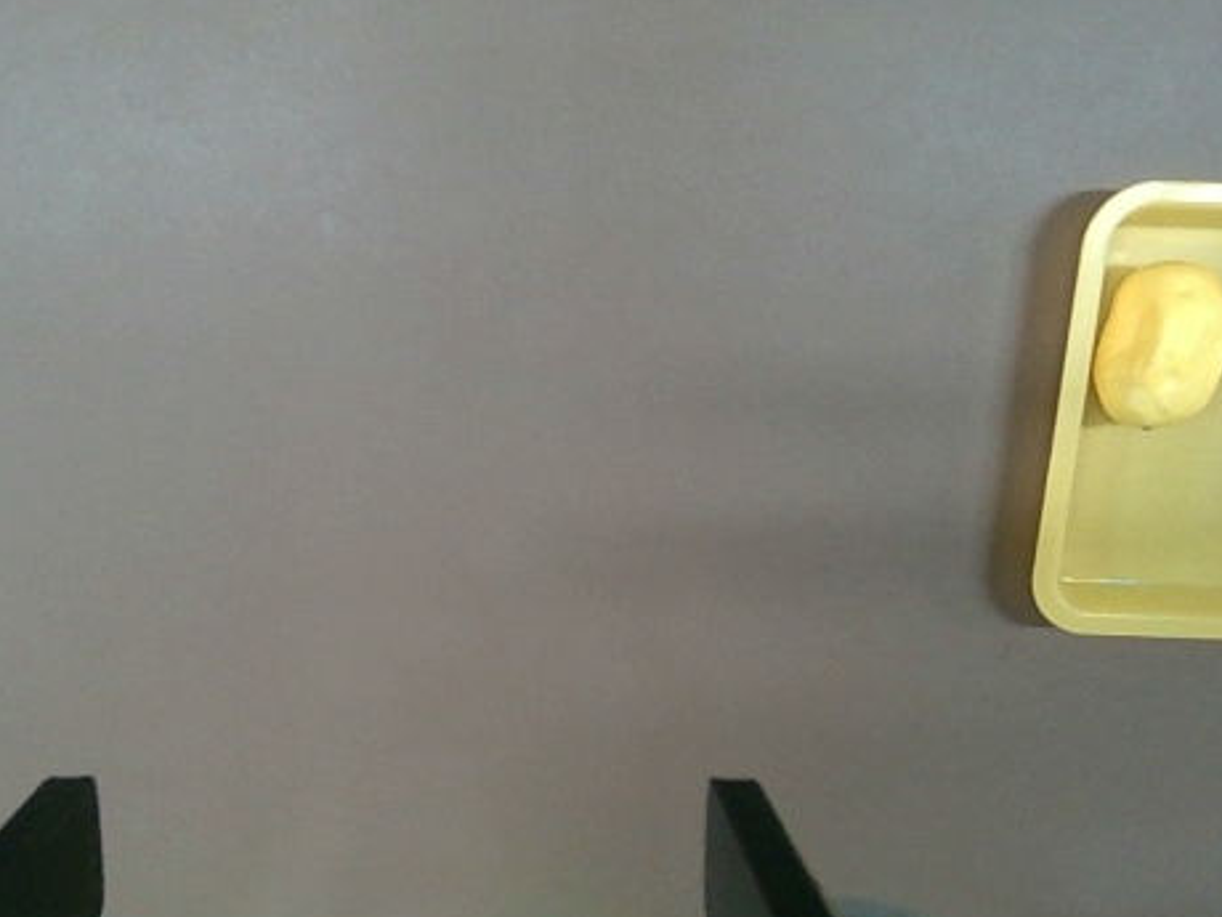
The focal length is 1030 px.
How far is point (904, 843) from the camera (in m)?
0.67
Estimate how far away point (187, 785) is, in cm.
67.5
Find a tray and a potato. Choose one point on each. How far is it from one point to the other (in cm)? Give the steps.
Tray: at (1210, 540), depth ≈ 62.2 cm
Potato: at (1164, 341), depth ≈ 55.6 cm
Offset across the image ≈ 13.5 cm
Depth offset = 62.2 - 55.6 = 6.6 cm
Straight-line distance = √(offset across the image² + depth offset²) = √(13.5² + 6.6²) = 15.0 cm
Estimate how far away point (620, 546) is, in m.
0.63
